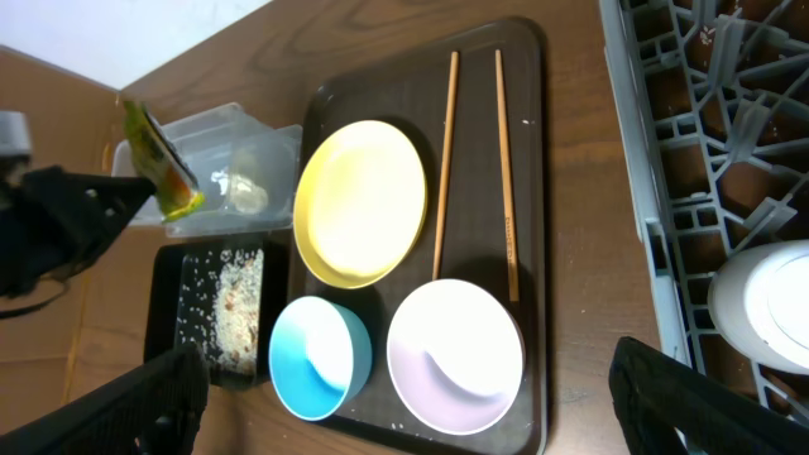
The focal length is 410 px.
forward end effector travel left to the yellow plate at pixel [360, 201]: 36 centimetres
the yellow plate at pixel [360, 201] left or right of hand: left
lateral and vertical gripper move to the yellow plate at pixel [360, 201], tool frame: 5 centimetres to the left; 10 centimetres down
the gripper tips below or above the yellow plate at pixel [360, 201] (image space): below
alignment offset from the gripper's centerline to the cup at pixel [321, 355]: 9 centimetres to the left; 25 centimetres down
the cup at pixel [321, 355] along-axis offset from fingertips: 28 centimetres
